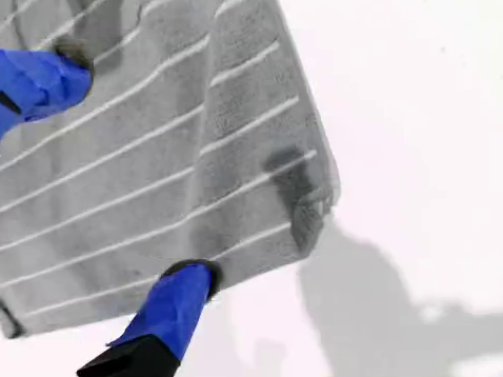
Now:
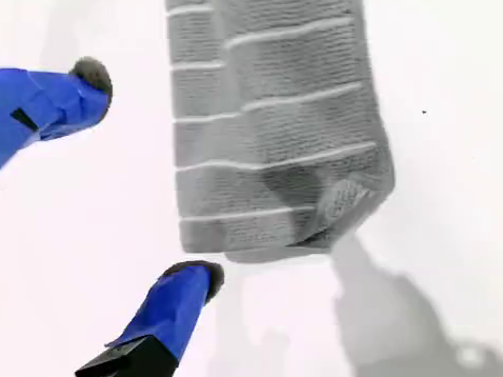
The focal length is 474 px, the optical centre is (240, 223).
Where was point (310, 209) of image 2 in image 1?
moved
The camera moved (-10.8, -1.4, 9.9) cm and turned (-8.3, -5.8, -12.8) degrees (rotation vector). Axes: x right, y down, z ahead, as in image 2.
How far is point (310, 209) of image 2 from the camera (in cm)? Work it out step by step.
Match in image 1: it moved, so can't triangulate
Estimated depth ≈ 21.5 cm
